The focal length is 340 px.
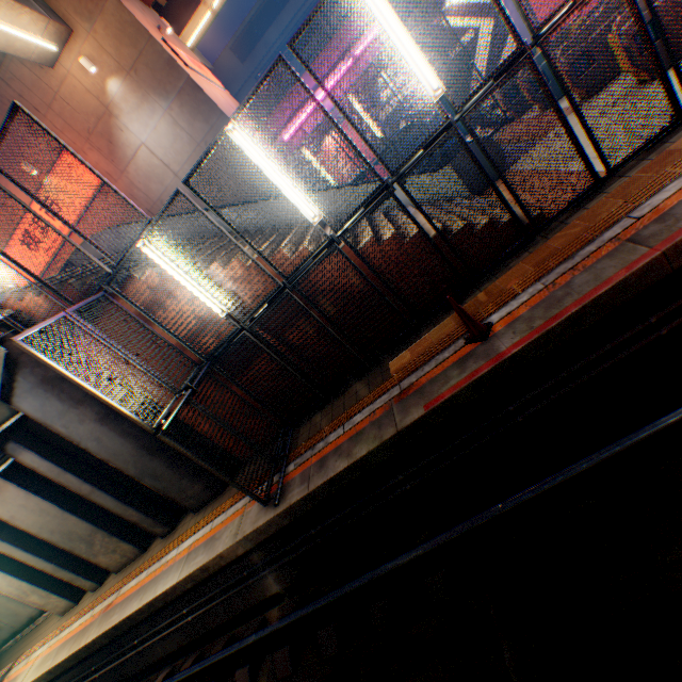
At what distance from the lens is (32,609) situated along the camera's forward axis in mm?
12812

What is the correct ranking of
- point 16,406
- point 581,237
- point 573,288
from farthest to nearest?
point 16,406
point 581,237
point 573,288

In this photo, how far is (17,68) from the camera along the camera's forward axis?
39.3ft

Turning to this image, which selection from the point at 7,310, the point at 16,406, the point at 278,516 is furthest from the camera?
the point at 16,406

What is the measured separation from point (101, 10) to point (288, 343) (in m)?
13.6

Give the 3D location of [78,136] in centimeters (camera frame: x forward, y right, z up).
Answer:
(1289, -993, 771)

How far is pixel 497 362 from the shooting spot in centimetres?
474

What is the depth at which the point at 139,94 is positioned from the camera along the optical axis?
12.3m

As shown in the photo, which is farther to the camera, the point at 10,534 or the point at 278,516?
the point at 10,534

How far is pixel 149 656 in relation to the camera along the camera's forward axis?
8102 millimetres

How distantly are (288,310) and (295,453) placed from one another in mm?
3001

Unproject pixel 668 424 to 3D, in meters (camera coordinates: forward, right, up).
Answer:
(3.58, 3.44, -0.88)

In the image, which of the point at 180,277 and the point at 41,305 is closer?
the point at 180,277

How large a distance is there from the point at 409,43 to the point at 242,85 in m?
35.7

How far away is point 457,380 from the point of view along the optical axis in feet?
16.7

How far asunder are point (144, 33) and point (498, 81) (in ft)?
42.1

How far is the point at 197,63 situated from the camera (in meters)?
15.0

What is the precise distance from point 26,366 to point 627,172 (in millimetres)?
11662

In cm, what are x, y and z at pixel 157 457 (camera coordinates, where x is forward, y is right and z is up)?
(811, -437, -277)

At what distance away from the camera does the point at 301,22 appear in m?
31.1

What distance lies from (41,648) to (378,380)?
46.1 ft

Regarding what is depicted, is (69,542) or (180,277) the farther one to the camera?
(69,542)

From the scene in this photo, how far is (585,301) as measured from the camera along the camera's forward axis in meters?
4.35
